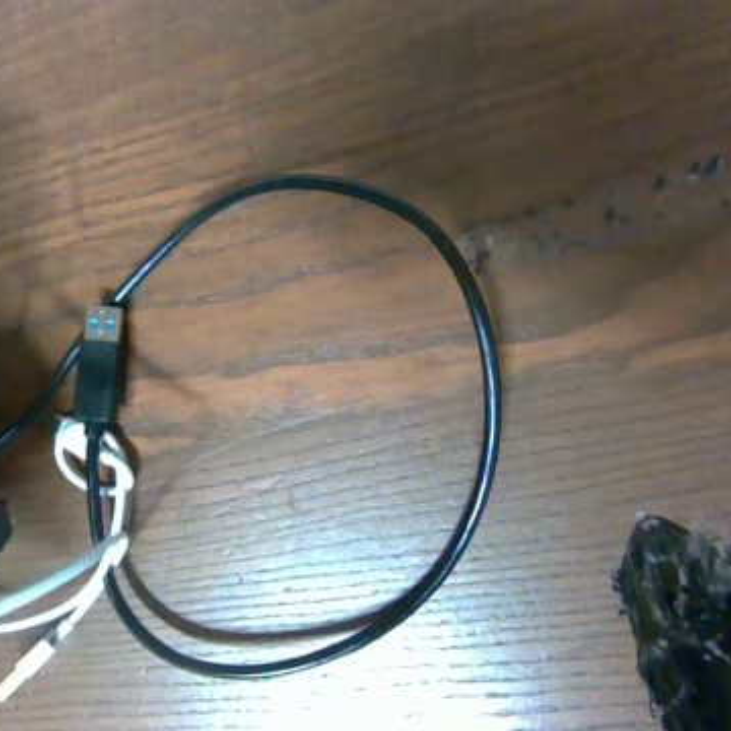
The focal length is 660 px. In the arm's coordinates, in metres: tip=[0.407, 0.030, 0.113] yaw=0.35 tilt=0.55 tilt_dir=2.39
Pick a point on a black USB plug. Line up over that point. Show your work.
Black USB plug: pixel (100, 378)
Going straight down, the gripper lands at: (373, 492)
Error right in the picture ≈ -0.093 m
Error up in the picture ≈ 0.036 m
Picture right, in the arm's axes = (cos(yaw), sin(yaw)) = (cos(0.35), sin(0.35)) = (0.939, 0.343)
Picture up, in the arm's axes = (-sin(yaw), cos(yaw)) = (-0.343, 0.939)
Move = error right · picture right + error up · picture up = -0.093 · (0.939, 0.343) + 0.036 · (-0.343, 0.939) = (-0.100, 0.002) m
Target = tip + move = (0.407, 0.030) + (-0.100, 0.002) = (0.307, 0.032) m
Length of the move = √((-0.100)² + 0.002²) = 0.100 m
Already lined up (within 0.02 m)? 0.100 ≥ 0.02, so no
